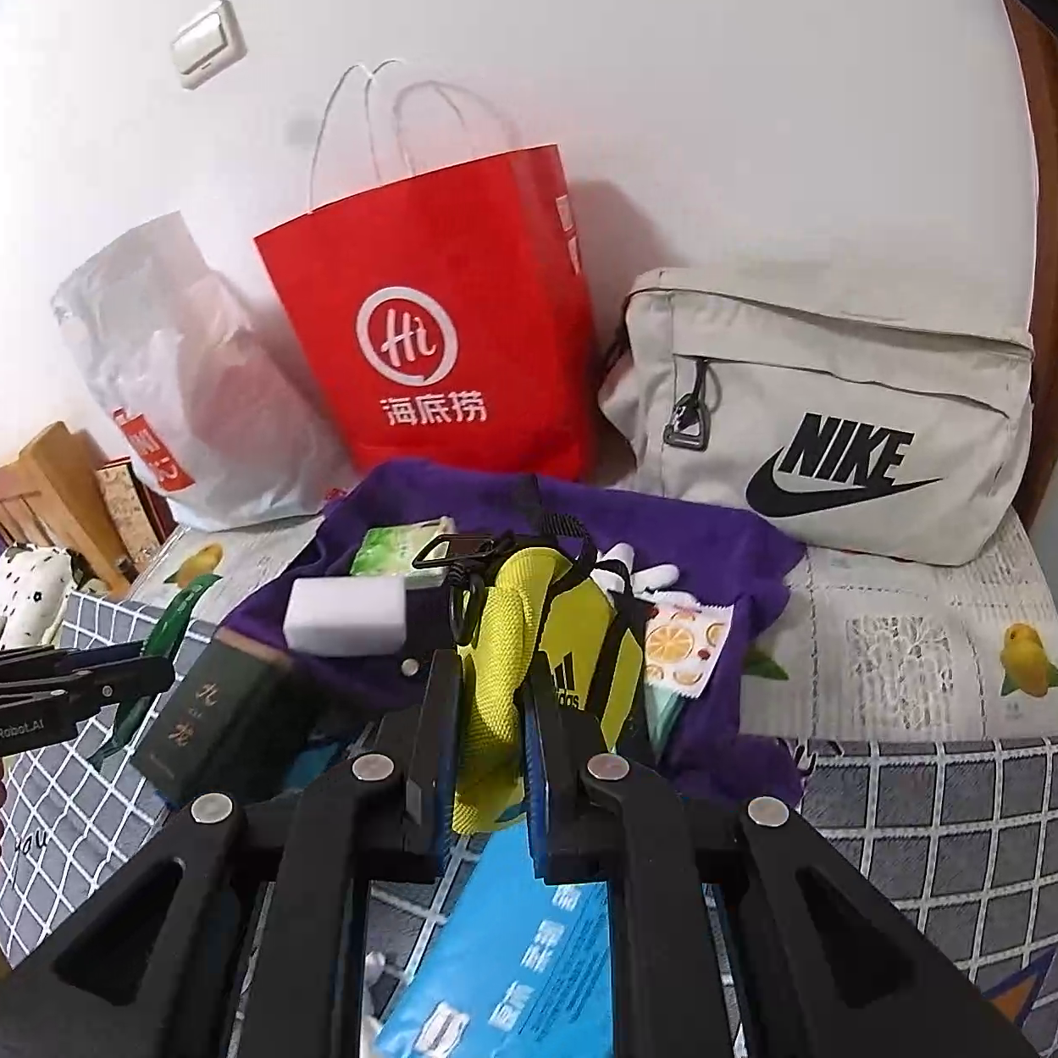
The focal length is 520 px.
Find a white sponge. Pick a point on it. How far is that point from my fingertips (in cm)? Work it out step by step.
Where the fingertips would meet: at (493, 676), depth ≈ 12.9 cm
White sponge: at (335, 616), depth ≈ 32.7 cm
Ahead = object depth - fingertip depth = 32.7 - 12.9 = 19.8 cm
Right of the fingertips ≈ -10.2 cm
Down from the fingertips ≈ 1.8 cm
Total distance = sqrt(ahead^2 + right^2 + down^2) = sqrt(19.8^2 + (-10.2)^2 + 1.8^2) = 22.3 cm
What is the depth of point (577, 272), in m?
0.373
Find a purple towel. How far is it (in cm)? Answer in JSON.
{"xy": [734, 558], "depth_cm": 30.6}
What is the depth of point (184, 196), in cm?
43.8
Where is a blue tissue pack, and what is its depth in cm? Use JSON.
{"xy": [513, 979], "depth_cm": 14.3}
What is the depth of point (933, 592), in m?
0.268
